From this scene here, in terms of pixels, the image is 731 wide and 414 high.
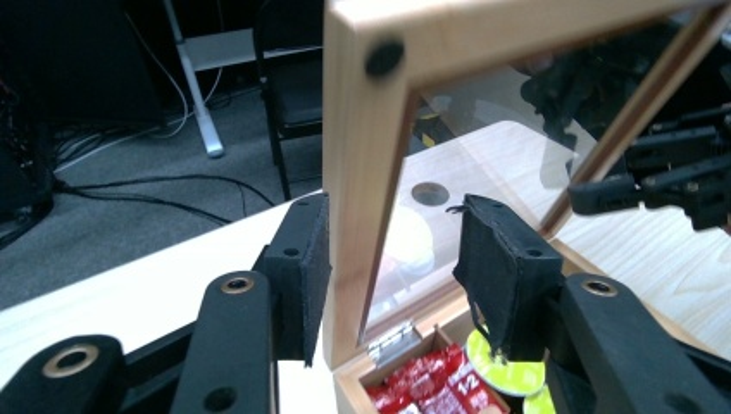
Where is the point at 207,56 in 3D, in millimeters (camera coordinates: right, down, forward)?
(-752, -720, 1774)

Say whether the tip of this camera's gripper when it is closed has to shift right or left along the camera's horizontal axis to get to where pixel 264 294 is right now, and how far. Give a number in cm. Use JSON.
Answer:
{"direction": "left", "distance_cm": 2.8}

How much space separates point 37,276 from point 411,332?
4.672 ft

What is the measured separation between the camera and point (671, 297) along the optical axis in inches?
14.75

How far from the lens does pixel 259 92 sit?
7.167 feet

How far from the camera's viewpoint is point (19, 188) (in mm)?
1278

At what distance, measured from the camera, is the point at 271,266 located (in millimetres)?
74

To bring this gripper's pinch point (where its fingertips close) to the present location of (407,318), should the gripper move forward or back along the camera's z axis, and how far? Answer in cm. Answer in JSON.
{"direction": "forward", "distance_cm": 15.5}

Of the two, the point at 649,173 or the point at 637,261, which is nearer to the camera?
the point at 649,173

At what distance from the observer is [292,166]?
163.3 cm

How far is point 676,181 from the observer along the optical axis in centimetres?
22.0

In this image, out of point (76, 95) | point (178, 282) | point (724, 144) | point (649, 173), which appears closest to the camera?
point (724, 144)

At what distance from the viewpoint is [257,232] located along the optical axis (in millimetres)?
447

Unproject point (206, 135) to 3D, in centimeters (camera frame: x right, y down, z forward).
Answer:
(-75.0, -33.8, 175.6)

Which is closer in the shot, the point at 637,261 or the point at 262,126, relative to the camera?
the point at 637,261

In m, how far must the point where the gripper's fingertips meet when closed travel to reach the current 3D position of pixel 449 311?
0.187

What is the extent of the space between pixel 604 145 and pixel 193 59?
6.250 ft

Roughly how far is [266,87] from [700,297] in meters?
1.023

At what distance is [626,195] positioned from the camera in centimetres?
24.1

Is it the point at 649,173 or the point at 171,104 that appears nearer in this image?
the point at 649,173

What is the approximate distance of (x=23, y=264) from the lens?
1220 millimetres

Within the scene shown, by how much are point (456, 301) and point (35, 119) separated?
210.7 centimetres

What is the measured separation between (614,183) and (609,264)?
211 mm

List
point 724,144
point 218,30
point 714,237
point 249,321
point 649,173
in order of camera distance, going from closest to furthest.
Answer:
point 249,321 → point 724,144 → point 649,173 → point 714,237 → point 218,30

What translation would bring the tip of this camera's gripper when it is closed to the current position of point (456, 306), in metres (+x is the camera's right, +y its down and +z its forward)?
(0.059, 0.067, 0.168)

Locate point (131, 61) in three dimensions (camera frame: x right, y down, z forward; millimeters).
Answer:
(-898, -561, 1427)

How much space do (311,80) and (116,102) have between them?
3.063 ft
